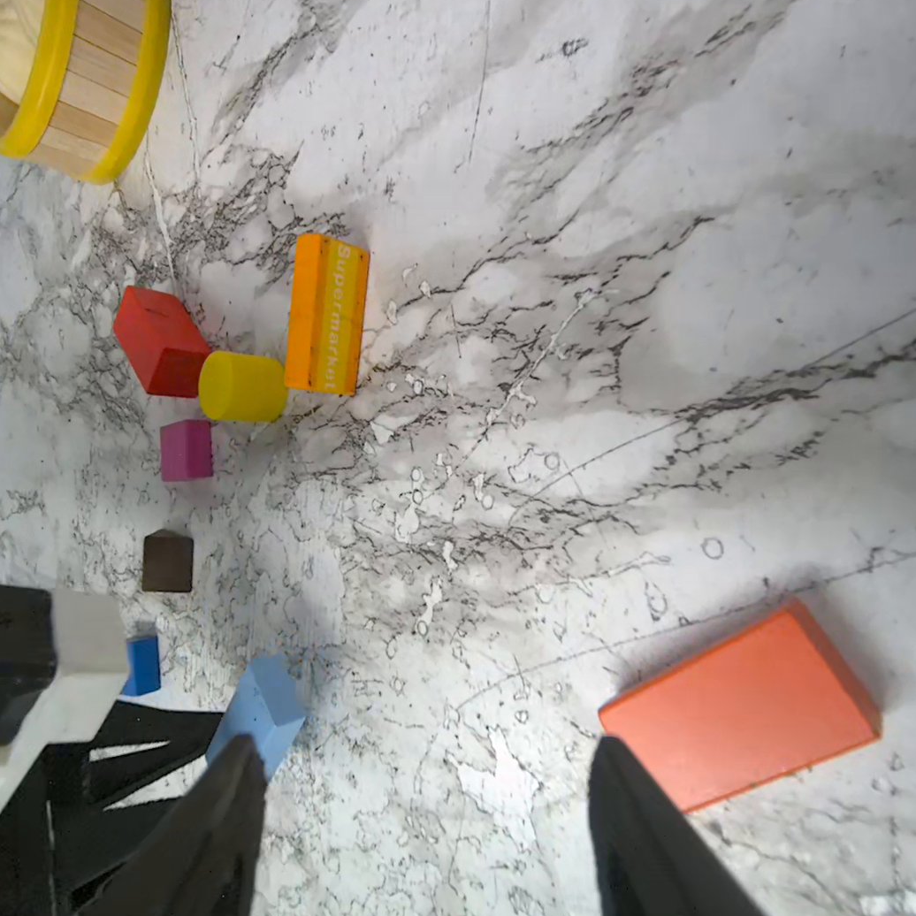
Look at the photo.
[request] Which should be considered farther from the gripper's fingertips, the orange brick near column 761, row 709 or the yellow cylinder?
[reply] The yellow cylinder
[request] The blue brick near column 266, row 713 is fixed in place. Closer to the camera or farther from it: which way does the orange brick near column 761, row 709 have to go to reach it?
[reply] Farther
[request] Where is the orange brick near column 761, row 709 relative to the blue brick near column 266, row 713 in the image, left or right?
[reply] Right
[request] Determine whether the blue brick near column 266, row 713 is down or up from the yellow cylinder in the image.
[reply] Down
